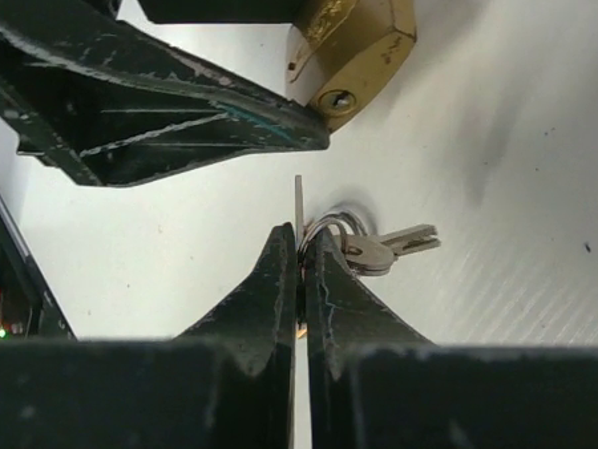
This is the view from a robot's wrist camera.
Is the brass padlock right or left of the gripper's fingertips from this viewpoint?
right
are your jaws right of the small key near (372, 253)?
no
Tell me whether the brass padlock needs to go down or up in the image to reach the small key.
down
